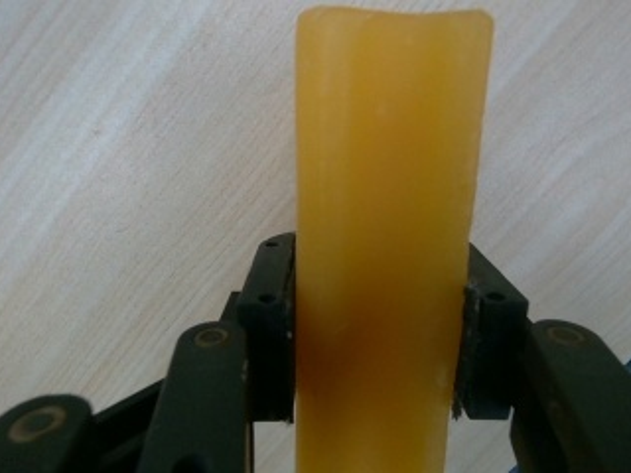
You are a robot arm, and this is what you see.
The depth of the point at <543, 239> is 14.8 centimeters.
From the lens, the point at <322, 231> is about 7.3 centimeters away.
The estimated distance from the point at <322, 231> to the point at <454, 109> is 2.9 centimeters.
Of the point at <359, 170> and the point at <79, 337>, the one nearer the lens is the point at <359, 170>.
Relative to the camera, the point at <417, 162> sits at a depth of 6.8 centimeters.
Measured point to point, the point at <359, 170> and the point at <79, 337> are 12.6 centimeters apart.
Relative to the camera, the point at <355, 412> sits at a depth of 8.0 centimeters.
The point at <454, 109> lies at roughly 6.7 centimeters from the camera.
